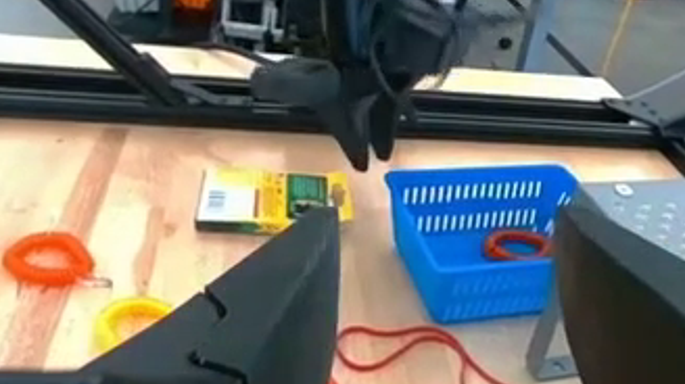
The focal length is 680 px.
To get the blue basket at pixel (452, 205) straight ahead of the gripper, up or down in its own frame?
down

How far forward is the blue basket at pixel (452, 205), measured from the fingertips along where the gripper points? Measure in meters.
0.37

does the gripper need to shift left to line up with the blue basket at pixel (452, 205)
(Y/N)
N.

